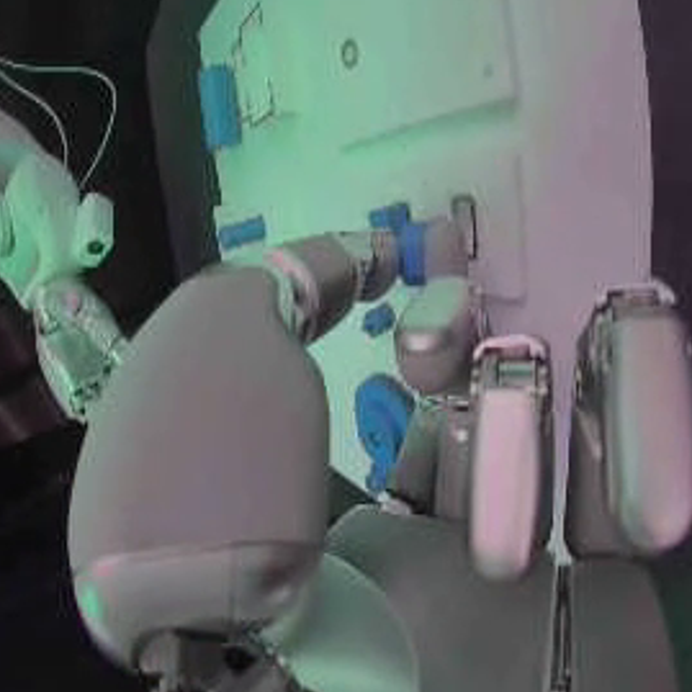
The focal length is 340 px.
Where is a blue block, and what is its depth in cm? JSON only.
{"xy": [217, 88], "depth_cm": 26.9}
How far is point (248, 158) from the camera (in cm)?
29.2
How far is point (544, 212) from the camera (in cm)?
12.7
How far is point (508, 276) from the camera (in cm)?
14.2
